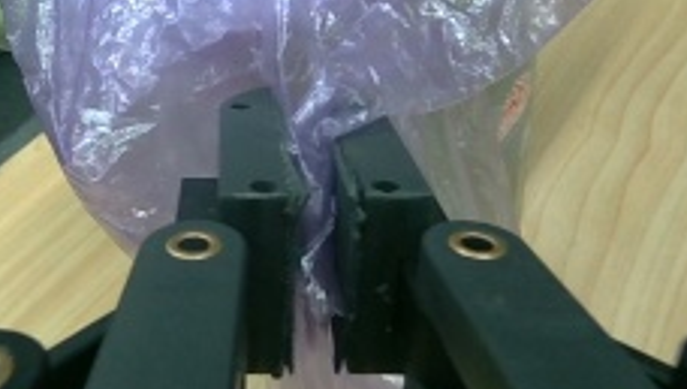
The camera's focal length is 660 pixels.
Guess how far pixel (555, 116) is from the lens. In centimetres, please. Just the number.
38.3
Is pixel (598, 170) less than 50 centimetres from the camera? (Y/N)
Y.
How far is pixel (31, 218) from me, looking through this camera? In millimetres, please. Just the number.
406
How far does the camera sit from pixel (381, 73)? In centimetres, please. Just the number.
11.8
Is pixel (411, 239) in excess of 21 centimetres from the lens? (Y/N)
N.
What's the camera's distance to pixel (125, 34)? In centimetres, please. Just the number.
11.6
